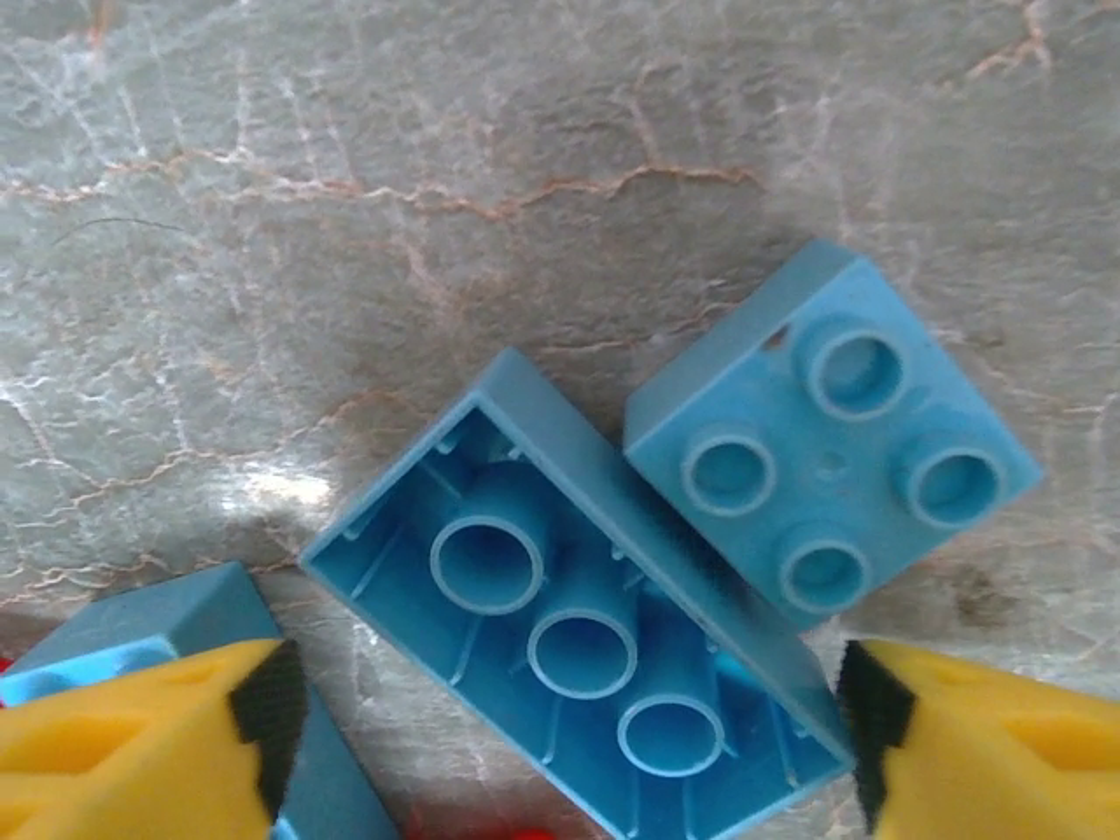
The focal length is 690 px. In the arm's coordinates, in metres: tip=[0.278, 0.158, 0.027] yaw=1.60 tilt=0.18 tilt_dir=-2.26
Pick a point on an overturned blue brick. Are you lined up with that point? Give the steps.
Overturned blue brick: at (578, 639)
Going straight down, the gripper lands at: (570, 671)
Error right in the image: about 0.002 m
Error up in the image: about 0.009 m
Image right, in the arm's axes = (cos(yaw), sin(yaw)) = (cos(1.60), sin(1.60)) = (-0.029, 1.000)
Image up, in the arm's axes = (-sin(yaw), cos(yaw)) = (-1.000, -0.029)
Move = error right * image right + error up * image up = 0.002 * (-0.029, 1.000) + 0.009 * (-1.000, -0.029) = (-0.009, 0.002) m
New position = tip + move = (0.278, 0.158) + (-0.009, 0.002) = (0.269, 0.160) m
Distance to move = sqrt((-0.009)^2 + 0.002^2) = 0.009 m
Lined up (within 0.02 m)? 0.009 < 0.02, so yes
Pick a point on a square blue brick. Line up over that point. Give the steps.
Square blue brick: at (832, 455)
Going straight down, the gripper lands at: (570, 671)
Error right in the image: about 0.029 m
Error up in the image: about 0.036 m
Image right, in the arm's axes = (cos(yaw), sin(yaw)) = (cos(1.60), sin(1.60)) = (-0.029, 1.000)
Image up, in the arm's axes = (-sin(yaw), cos(yaw)) = (-1.000, -0.029)
Move = error right * image right + error up * image up = 0.029 * (-0.029, 1.000) + 0.036 * (-1.000, -0.029) = (-0.037, 0.028) m
New position = tip + move = (0.278, 0.158) + (-0.037, 0.028) = (0.241, 0.186) m
Distance to move = sqrt((-0.037)^2 + 0.028^2) = 0.046 m
Lined up before moving (within 0.02 m)? 0.046 >= 0.02, so no
